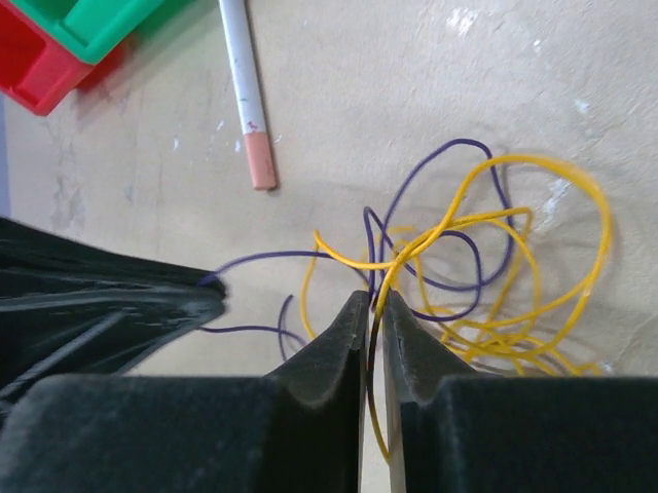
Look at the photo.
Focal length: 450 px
> Of the spot at pixel (560, 359) and the spot at pixel (431, 363), which lies nearer to the camera?
The spot at pixel (431, 363)
> is the spot at pixel (30, 253) behind the spot at pixel (96, 195) depth-wise
(Y/N)
N
> Quick check: how far is the spot at pixel (560, 359) from the spot at pixel (96, 195)?
Around 41.3 centimeters
> How far does the camera sit from the spot at pixel (190, 362)?
Around 34.2 centimeters
> Find which of the spot at pixel (207, 214) and the spot at pixel (500, 58) lies farther from the camera.
The spot at pixel (207, 214)
> how far away is the spot at pixel (207, 214) from the spot at pixel (431, 363)
Around 24.8 centimeters
> What's the spatial distance between the spot at pixel (190, 362) and the spot at pixel (30, 253)?
Around 19.7 centimeters
